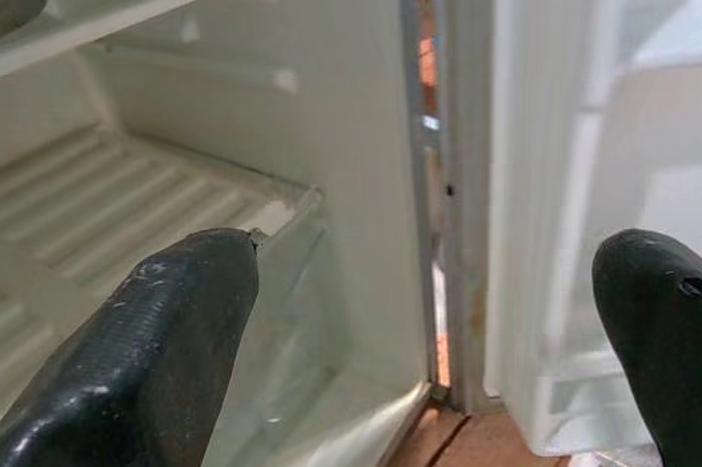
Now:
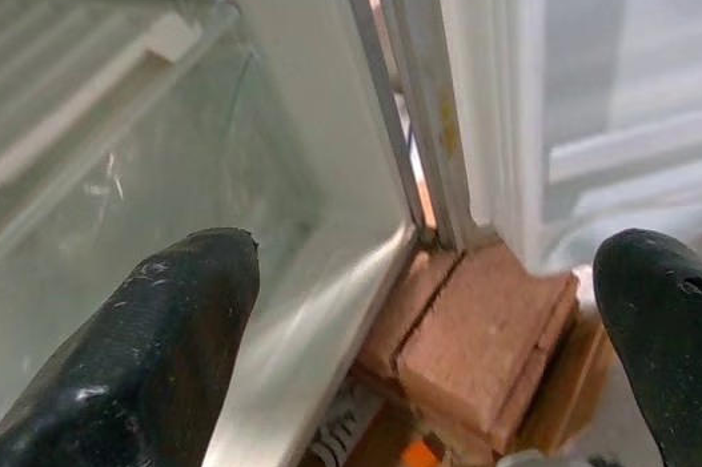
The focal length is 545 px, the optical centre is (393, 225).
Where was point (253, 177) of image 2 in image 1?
[301, 324]
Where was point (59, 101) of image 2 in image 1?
hidden
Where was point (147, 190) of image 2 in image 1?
hidden
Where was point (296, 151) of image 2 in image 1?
[339, 304]
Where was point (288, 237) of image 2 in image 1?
[316, 378]
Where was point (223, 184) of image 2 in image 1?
[277, 329]
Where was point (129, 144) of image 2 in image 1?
hidden
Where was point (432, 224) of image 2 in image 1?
[445, 384]
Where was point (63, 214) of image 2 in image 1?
hidden
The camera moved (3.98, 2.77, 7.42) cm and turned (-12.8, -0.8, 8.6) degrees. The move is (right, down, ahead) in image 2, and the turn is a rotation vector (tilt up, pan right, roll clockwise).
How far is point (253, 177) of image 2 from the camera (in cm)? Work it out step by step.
Match in image 1: (301, 324)
Lens distortion: small
Corrected for the turn = (301, 324) rotated by (12.8, 0.8, -8.6) degrees = (317, 213)
Parallax in x = 317 - 253 = 64 px
Pixels from centre = 317 - 393 = -76 px
Depth = (focal length * move right - pixels from centre * move ahead) / parallax = (545 * 3.98 - (-76) * 7.42) / 64 = (2169.1 - (-563.92)) / 64 = 2733.02 / 64 = 42.7 cm
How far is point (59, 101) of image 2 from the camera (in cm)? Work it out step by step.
Match in image 1: hidden, so can't triangulate
Depth ~ 27.5 cm
